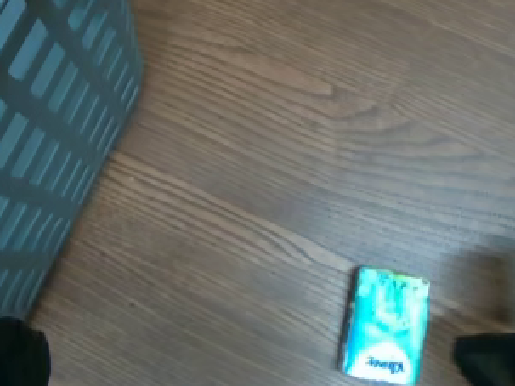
Operator: Looking at this image, is the pale green printed packet too wide for a gripper whose fingers open to 2.1 centimetres? Write 1 for yes and 0 for no.
Robot: 1
Operator: For the pale green printed packet to end up horizontally centred in the image, which way sideways does it need to move?
Robot: left
